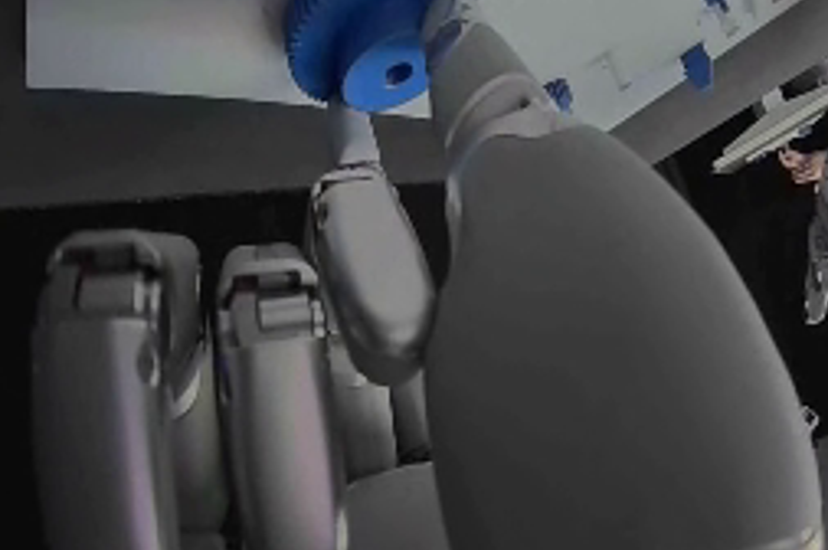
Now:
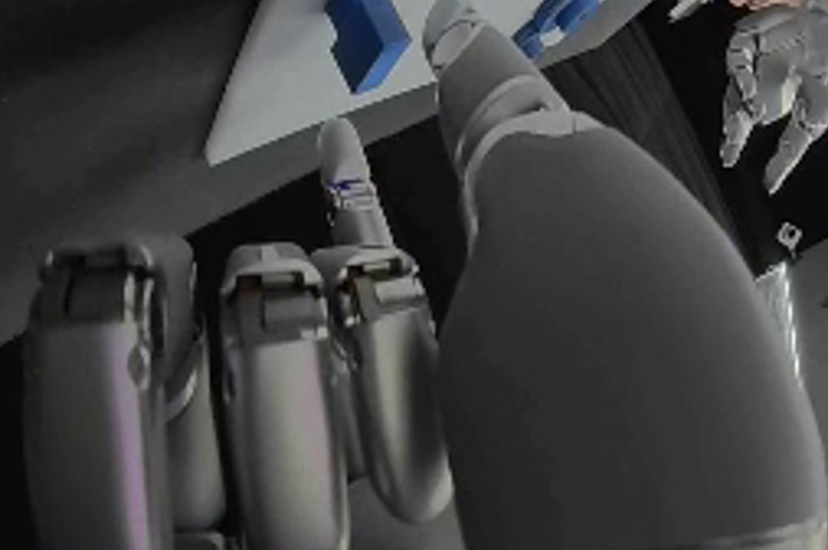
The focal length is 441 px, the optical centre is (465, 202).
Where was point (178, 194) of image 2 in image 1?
[14, 124]
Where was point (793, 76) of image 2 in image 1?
out of view
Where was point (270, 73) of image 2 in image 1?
out of view
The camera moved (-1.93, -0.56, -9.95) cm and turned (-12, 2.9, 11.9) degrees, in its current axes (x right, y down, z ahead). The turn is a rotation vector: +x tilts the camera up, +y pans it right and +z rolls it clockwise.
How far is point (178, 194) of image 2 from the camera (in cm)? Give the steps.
Match in image 1: (14, 124)
Lens distortion: too large to triangulate
Estimated depth ≈ 19.0 cm
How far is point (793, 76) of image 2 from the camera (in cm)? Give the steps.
Match in image 1: out of view, so can't triangulate
Estimated depth ≈ 33.5 cm
